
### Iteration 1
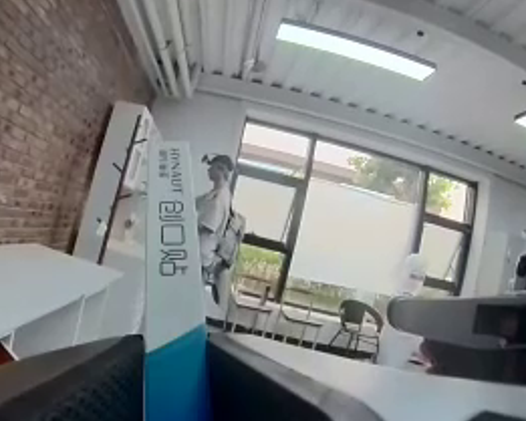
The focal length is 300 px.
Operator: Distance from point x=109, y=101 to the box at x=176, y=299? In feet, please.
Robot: around 8.4 feet

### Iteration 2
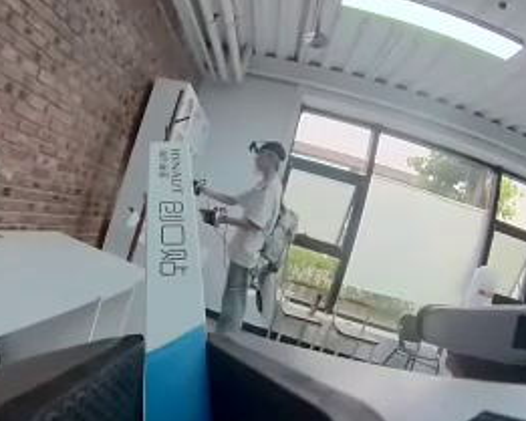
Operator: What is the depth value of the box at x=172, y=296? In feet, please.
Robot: around 0.3 feet
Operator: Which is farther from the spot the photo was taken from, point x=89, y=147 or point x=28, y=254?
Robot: point x=89, y=147
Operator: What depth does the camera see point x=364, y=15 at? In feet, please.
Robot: around 7.7 feet
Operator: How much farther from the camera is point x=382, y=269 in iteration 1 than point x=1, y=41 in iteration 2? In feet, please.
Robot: 11.4 feet
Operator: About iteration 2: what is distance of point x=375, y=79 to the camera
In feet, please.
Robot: around 10.9 feet
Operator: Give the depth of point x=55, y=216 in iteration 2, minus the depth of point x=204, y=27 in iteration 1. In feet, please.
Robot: -4.0 feet
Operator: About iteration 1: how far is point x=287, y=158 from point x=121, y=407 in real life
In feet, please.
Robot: around 13.2 feet
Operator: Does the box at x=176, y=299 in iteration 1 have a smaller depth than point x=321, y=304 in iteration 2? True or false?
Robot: true
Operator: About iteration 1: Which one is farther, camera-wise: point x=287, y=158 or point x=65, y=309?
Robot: point x=287, y=158
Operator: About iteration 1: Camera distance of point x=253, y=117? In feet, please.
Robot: around 12.7 feet
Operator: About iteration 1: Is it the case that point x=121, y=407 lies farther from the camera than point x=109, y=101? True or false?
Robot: false
